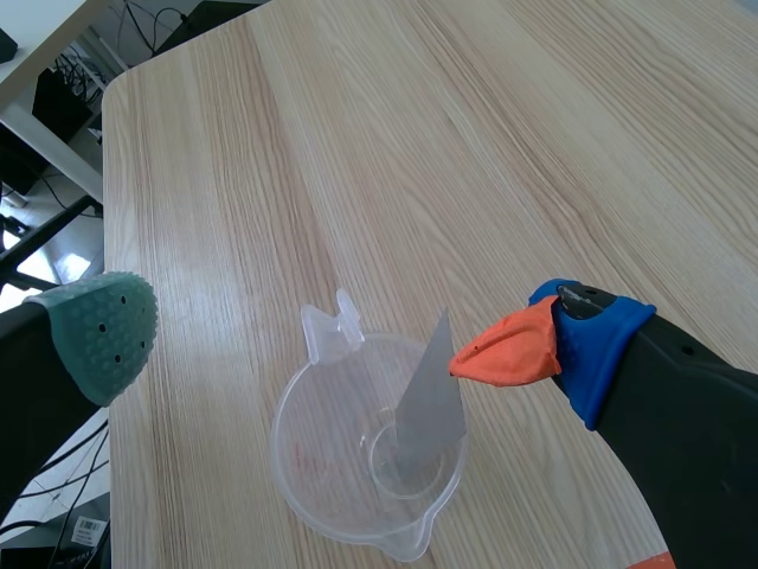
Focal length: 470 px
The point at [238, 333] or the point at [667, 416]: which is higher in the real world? the point at [667, 416]
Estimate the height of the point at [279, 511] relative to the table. approximately 0.000 meters
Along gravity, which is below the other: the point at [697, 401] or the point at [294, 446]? the point at [294, 446]
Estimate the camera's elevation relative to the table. approximately 0.302 meters
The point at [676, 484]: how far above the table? approximately 0.208 meters
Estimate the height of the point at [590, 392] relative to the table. approximately 0.199 meters
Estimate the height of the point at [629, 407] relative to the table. approximately 0.204 meters
